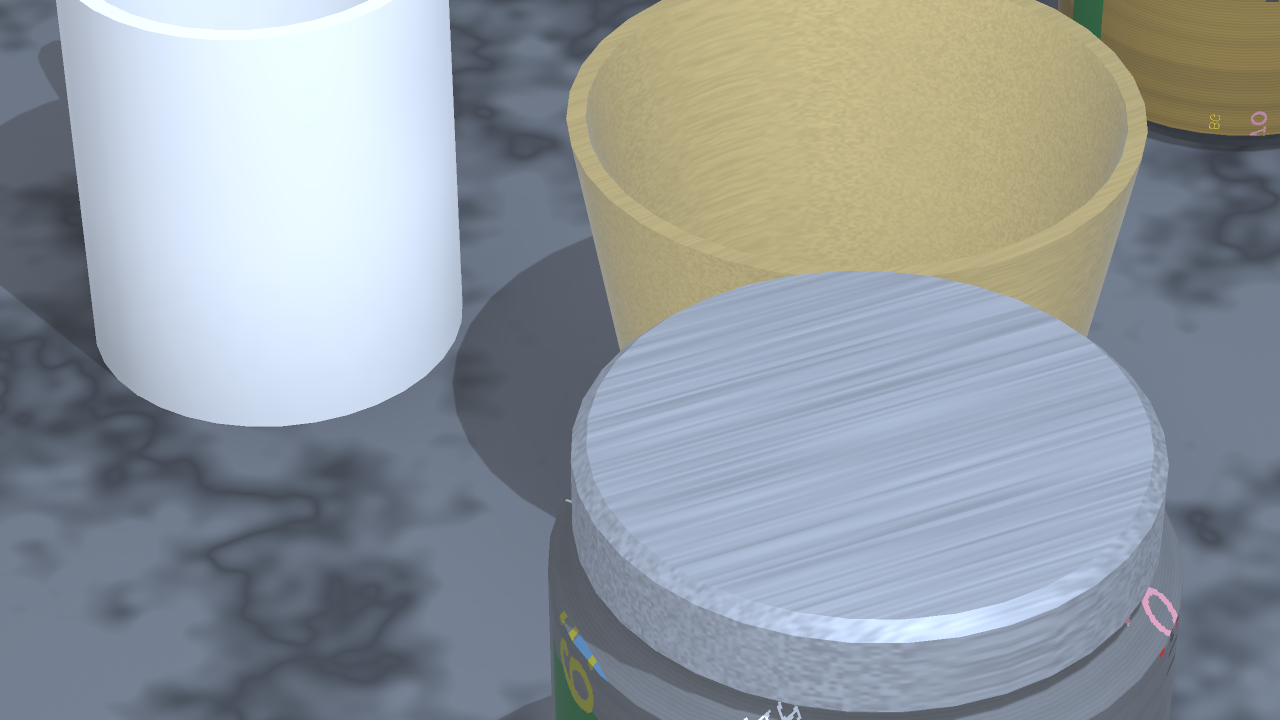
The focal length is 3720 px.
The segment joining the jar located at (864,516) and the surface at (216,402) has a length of 0.207 m.
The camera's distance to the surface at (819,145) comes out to 0.628 m.
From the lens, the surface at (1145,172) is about 0.703 m away.
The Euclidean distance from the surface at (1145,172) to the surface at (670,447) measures 0.254 m.
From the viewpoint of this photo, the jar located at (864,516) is 0.459 m away.
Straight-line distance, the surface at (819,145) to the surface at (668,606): 0.189 m.
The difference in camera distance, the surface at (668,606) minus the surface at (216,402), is -0.187 m.
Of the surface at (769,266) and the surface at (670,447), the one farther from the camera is the surface at (769,266).
